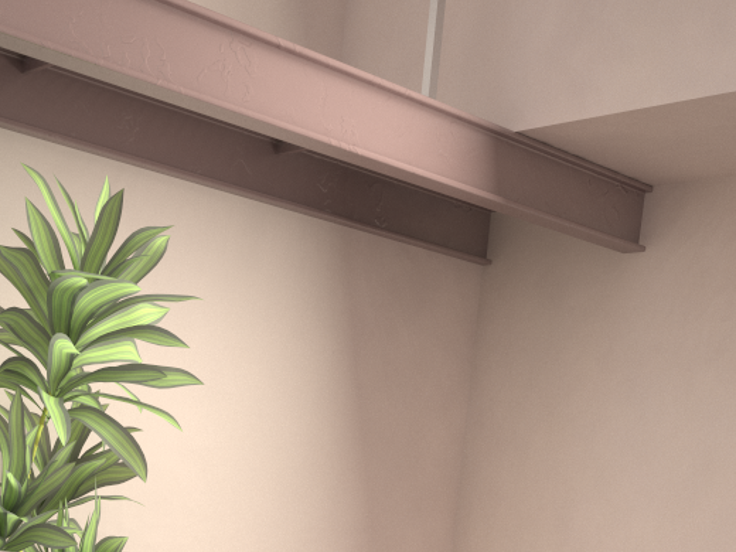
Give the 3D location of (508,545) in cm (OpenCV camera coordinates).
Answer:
(52, 95, 467)

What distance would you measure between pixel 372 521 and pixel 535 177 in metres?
1.30

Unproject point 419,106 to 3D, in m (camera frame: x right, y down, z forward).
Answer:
(0.14, -0.44, 3.87)

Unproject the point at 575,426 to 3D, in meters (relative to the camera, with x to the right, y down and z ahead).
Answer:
(0.73, 0.50, 4.56)

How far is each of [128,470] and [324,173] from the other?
140 centimetres

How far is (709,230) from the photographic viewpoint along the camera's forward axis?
433 centimetres

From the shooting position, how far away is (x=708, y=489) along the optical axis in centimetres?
411

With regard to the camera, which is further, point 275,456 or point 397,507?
point 397,507

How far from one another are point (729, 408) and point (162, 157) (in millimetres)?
1894

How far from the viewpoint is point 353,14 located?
476 cm

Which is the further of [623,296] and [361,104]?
[623,296]

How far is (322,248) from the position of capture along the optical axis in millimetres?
4532

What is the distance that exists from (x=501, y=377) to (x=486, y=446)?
26 cm

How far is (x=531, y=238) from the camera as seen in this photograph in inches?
193

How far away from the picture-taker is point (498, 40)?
166 inches

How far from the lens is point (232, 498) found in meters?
4.21

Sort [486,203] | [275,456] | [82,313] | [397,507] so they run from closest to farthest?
1. [82,313]
2. [486,203]
3. [275,456]
4. [397,507]

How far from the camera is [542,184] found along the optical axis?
4208mm

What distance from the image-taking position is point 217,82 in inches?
135

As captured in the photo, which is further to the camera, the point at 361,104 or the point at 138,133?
the point at 138,133

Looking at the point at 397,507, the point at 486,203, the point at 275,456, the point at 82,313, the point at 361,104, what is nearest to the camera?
the point at 82,313

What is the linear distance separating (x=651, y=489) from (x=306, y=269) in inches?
53.4

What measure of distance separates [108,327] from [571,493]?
1.91 metres
